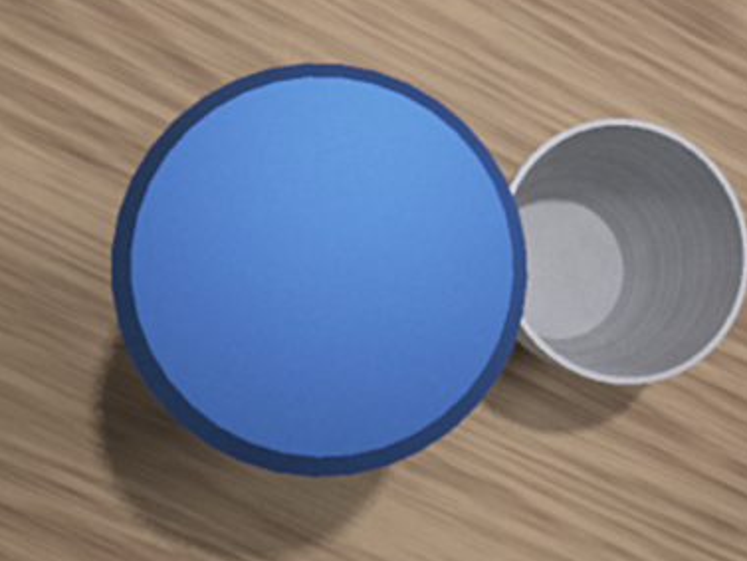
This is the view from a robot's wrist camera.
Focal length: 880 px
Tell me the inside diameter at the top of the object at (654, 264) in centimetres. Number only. 6.3
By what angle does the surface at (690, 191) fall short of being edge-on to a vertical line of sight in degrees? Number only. 7
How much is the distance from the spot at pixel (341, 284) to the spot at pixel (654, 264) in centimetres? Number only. 13.8
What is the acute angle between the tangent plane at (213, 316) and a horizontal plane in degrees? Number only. 0
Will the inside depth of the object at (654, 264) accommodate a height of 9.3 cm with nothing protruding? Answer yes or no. No
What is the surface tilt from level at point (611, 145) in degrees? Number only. 83
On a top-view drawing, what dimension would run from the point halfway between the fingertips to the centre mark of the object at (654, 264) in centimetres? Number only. 10.0
